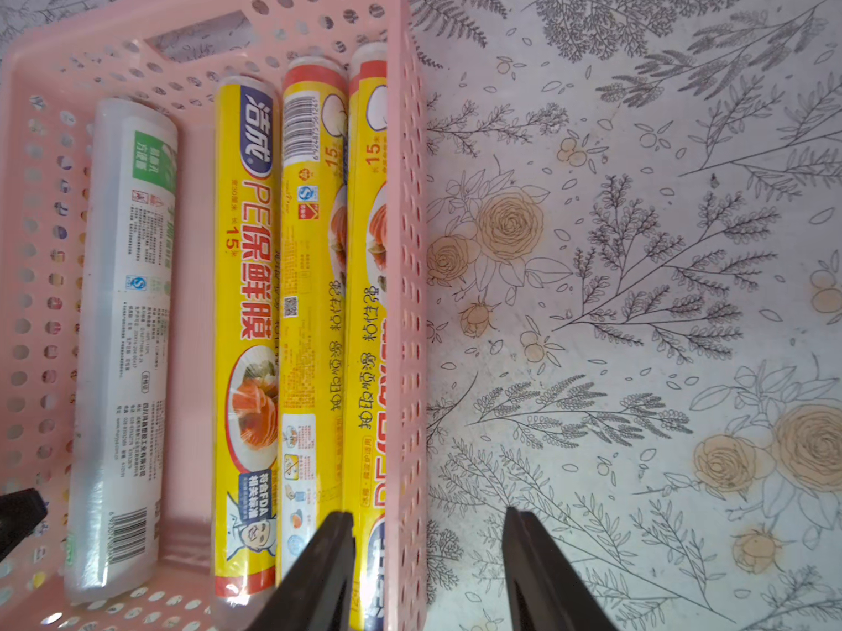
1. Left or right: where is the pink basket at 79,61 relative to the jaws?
Left
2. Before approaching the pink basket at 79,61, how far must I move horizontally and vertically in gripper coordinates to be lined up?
Left: 21.6 cm; up: 12.2 cm
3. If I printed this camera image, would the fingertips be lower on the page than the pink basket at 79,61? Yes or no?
Yes
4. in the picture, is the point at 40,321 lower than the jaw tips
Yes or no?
No
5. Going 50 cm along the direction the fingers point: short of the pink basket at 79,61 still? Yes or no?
No
